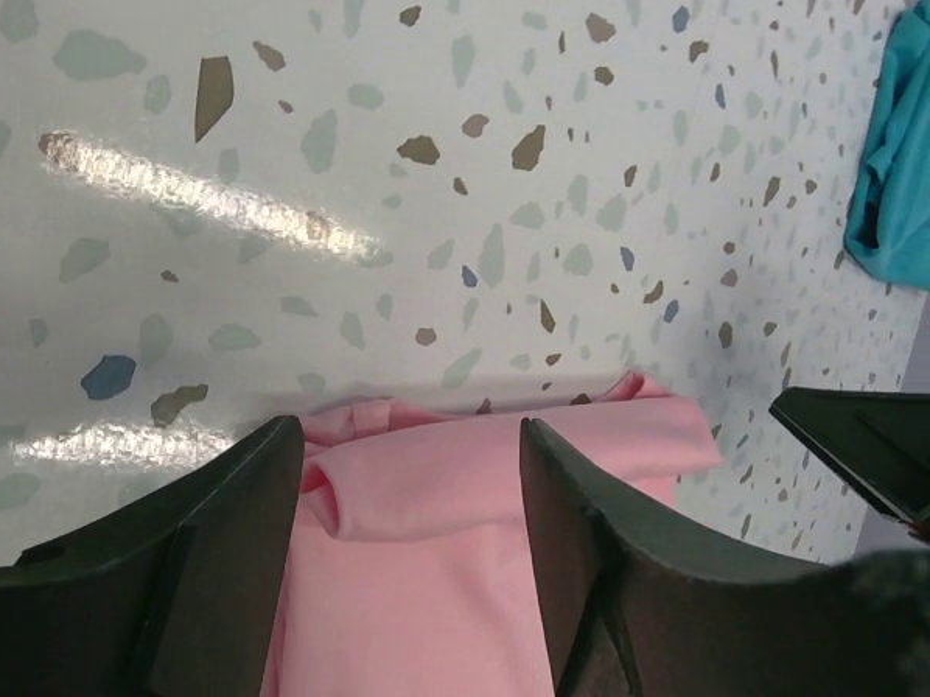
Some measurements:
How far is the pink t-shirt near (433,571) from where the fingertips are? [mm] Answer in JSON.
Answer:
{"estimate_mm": 126}
